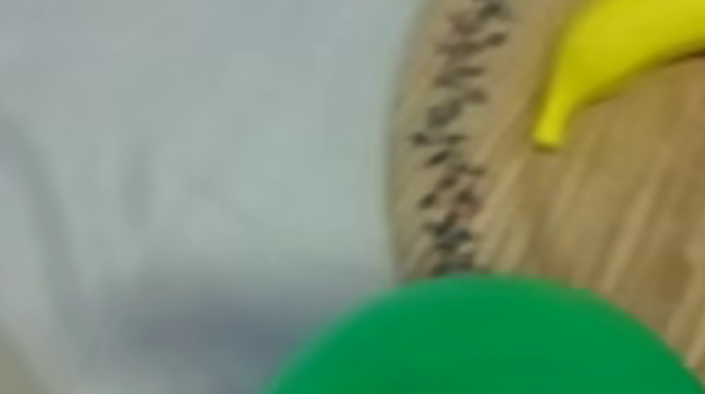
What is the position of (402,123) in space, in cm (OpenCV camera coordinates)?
(2.0, -2.9, 37.3)

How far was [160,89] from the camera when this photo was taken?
1.339ft

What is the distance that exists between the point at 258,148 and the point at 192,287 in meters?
0.066

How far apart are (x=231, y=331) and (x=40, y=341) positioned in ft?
0.314

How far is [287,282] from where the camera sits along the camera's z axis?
39.2cm

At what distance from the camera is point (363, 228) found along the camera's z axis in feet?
1.266

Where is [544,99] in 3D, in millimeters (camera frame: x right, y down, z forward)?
(73, -38, 357)

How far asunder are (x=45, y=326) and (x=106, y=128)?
0.094 meters

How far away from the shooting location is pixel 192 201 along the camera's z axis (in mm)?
402

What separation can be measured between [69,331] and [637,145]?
0.848 ft

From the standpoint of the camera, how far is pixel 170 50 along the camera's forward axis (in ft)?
1.338

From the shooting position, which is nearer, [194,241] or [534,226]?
[534,226]

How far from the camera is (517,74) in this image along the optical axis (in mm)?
367

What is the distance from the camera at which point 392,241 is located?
381 mm

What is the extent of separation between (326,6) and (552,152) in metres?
0.113

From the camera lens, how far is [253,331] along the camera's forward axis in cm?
39.4

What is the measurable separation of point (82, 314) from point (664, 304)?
0.251m

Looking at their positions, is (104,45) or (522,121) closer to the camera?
(522,121)

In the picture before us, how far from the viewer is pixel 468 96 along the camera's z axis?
1.211 feet

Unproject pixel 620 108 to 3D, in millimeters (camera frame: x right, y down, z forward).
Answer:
(105, -36, 364)

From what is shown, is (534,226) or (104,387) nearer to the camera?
(534,226)
